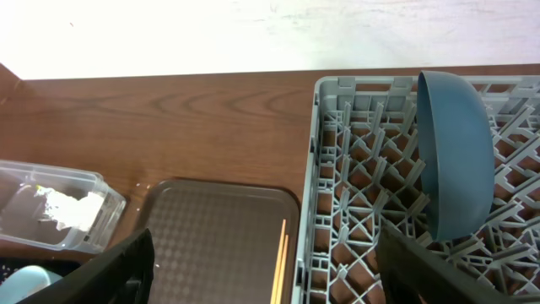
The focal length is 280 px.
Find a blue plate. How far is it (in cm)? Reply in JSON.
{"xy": [454, 134], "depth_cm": 24.0}
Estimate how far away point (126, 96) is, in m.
0.722
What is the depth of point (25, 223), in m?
0.562
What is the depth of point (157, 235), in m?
0.500
